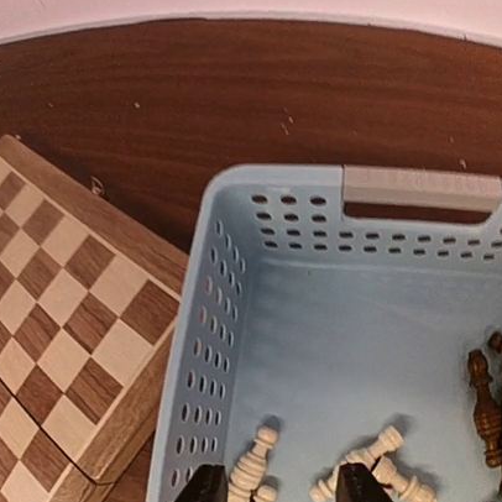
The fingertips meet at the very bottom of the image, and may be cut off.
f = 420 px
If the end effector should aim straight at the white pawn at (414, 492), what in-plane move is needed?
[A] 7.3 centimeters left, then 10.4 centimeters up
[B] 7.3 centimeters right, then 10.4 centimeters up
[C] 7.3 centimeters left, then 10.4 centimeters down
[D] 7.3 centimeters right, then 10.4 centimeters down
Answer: [D] 7.3 centimeters right, then 10.4 centimeters down
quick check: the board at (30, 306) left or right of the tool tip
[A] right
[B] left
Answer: [B] left
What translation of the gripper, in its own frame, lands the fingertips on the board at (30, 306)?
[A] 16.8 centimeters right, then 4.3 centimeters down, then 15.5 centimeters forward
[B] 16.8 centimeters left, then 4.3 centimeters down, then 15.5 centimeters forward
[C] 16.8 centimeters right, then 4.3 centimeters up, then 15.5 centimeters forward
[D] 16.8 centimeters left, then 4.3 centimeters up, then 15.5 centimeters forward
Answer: [B] 16.8 centimeters left, then 4.3 centimeters down, then 15.5 centimeters forward
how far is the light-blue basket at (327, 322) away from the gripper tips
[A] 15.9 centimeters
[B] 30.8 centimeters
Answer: [A] 15.9 centimeters
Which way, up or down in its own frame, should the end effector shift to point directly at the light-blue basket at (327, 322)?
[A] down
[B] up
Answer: [A] down
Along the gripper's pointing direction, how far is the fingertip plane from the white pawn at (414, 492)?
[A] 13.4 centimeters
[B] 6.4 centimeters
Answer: [B] 6.4 centimeters
